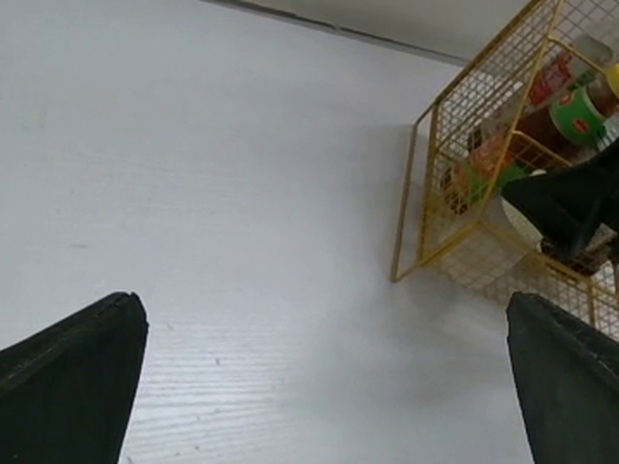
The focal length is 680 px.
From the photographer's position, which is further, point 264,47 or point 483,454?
point 264,47

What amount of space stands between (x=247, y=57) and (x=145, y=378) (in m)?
0.332

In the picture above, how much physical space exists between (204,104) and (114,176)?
0.118 m

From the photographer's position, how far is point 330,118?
0.659m

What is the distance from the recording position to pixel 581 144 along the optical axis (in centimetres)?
53.2

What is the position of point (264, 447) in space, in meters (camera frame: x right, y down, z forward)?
(-0.030, 0.146, 0.458)

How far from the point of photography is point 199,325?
481 mm

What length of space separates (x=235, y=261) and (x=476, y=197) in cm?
20.0

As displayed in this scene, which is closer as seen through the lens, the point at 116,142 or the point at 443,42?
the point at 116,142

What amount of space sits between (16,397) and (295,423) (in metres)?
0.401

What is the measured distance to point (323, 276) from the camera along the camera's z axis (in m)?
0.558

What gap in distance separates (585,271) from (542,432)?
572 mm

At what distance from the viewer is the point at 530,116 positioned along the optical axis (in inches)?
21.94

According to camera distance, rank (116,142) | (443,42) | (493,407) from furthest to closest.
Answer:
1. (443,42)
2. (493,407)
3. (116,142)

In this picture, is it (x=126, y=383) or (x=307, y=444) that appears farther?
(x=307, y=444)

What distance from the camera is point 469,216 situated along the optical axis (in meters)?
0.539

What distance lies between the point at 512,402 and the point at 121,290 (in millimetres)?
350

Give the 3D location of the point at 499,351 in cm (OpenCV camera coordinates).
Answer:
(17.6, 11.0, 61.4)

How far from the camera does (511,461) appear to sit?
0.554 m

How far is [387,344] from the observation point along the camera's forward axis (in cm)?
55.4

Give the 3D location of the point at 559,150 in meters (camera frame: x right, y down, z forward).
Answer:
(0.207, -0.067, 0.545)

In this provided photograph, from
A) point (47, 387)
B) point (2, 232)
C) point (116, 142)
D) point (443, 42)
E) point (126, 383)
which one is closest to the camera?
point (47, 387)

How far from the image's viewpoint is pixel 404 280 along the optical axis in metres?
0.600
